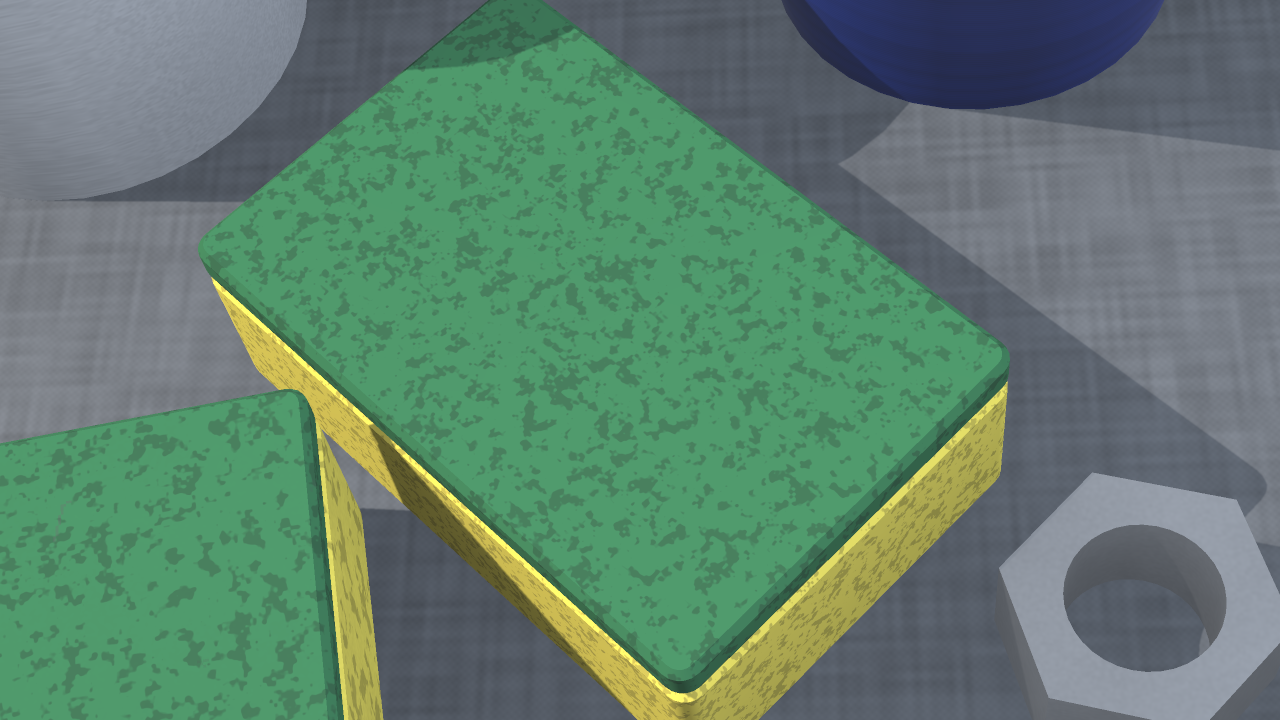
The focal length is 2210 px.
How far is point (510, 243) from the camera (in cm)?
29.6
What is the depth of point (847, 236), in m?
0.292
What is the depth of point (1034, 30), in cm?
31.8
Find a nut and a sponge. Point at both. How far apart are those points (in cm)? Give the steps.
Nut: pixel (1152, 550), depth ≈ 29.1 cm
Sponge: pixel (615, 362), depth ≈ 28.6 cm
Offset in the image plane ≈ 7.5 cm
Depth offset = 29.1 - 28.6 = 0.5 cm
Total distance = √(offset in the image plane² + depth offset²) = √(7.5² + 0.5²) = 7.5 cm
